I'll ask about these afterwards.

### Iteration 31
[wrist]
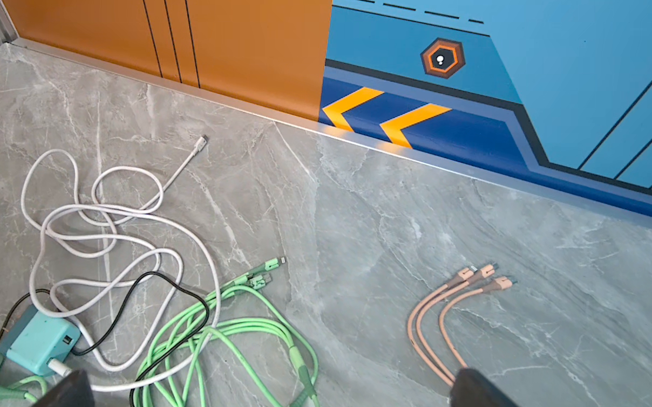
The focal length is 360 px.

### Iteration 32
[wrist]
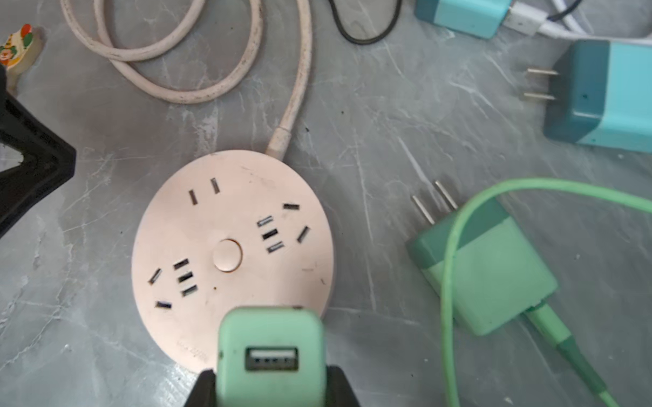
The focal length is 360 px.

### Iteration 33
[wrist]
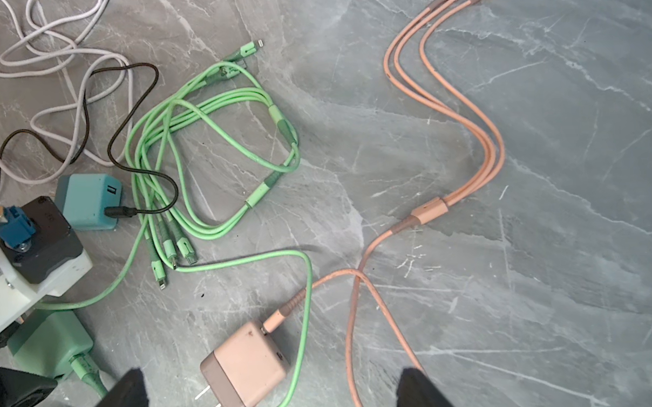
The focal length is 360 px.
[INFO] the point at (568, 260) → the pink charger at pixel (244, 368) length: 22.3 centimetres
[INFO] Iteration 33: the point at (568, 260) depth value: 26.9 centimetres
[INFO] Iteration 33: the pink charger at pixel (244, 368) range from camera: 23.5 centimetres
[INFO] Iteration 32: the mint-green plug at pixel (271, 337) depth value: 8.7 centimetres
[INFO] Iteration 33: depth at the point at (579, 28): 30.6 centimetres
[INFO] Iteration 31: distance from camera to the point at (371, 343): 33.9 centimetres
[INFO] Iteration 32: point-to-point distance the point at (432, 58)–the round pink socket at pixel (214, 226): 15.0 centimetres
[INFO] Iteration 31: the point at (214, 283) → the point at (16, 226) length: 23.2 centimetres
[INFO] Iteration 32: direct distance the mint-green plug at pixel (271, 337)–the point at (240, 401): 1.4 centimetres
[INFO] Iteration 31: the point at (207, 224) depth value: 38.8 centimetres
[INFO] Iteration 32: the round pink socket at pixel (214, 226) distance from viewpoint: 17.2 centimetres
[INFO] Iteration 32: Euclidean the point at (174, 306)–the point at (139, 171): 8.9 centimetres
